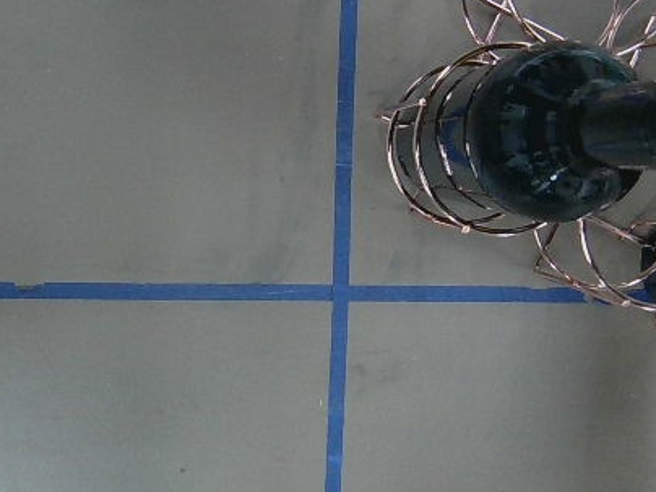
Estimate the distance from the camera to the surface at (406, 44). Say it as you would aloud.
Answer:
Forty-four centimetres.
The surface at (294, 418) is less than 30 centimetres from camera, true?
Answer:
No.
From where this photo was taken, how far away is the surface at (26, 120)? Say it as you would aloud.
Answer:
Forty-two centimetres.
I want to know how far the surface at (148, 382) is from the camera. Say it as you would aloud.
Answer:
Forty-four centimetres.
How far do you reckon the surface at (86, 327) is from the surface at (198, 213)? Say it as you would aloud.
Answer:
Nine centimetres.
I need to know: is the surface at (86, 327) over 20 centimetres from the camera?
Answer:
Yes.
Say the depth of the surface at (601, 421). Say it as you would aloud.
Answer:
Forty-eight centimetres.
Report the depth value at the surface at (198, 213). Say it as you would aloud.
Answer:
Forty-four centimetres.
